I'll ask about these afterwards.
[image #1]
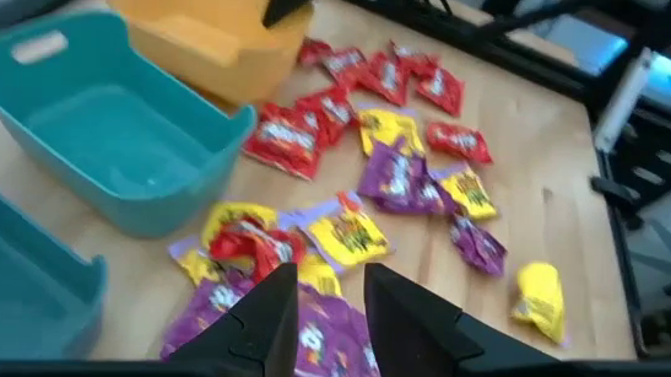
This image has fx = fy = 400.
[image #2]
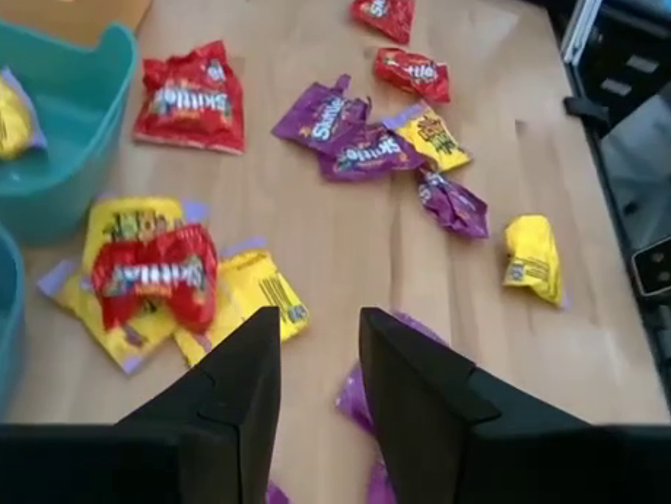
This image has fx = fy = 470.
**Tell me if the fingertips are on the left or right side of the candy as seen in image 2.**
Right

